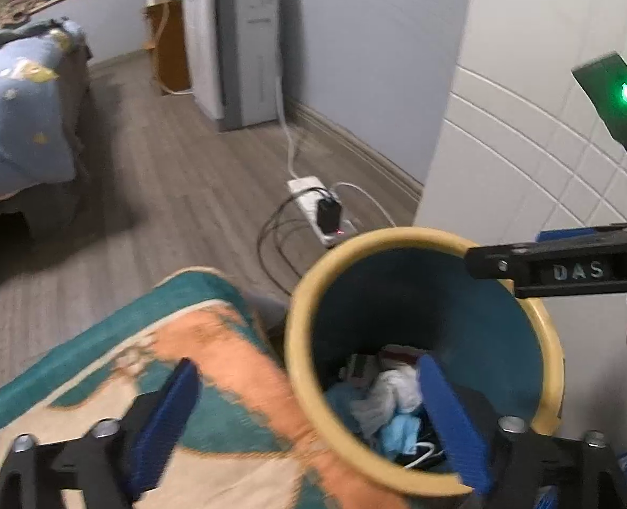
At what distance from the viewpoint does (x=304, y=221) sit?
0.74m

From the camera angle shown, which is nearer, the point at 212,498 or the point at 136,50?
the point at 212,498

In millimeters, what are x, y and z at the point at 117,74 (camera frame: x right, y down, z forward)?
(-1513, -1436, 1924)

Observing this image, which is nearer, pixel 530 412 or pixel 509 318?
pixel 530 412

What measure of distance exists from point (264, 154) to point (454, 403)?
95.0 cm

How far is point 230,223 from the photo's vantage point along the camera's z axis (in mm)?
730

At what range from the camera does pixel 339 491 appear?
183 mm

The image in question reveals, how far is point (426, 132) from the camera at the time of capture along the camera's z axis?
0.66 metres

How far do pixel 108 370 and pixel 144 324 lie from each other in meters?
0.06

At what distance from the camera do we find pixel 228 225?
723 mm

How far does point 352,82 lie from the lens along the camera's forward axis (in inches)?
31.68

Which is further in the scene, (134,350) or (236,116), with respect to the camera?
(236,116)

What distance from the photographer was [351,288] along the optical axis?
0.33m

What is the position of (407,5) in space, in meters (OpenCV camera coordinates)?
(0.201, -0.539, 0.529)

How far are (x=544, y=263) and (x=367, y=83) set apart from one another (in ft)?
2.56

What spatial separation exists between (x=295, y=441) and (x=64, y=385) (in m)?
0.21

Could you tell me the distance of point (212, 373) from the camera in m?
0.24

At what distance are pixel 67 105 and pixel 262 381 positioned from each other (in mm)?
1193

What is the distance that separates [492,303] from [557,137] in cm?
21.5

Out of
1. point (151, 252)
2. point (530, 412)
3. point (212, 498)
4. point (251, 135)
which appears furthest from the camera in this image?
point (251, 135)

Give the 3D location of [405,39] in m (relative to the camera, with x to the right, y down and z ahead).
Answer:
(0.201, -0.477, 0.587)

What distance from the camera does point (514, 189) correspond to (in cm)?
37.1

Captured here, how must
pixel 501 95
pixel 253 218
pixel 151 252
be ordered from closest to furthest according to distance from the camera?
pixel 501 95 → pixel 151 252 → pixel 253 218
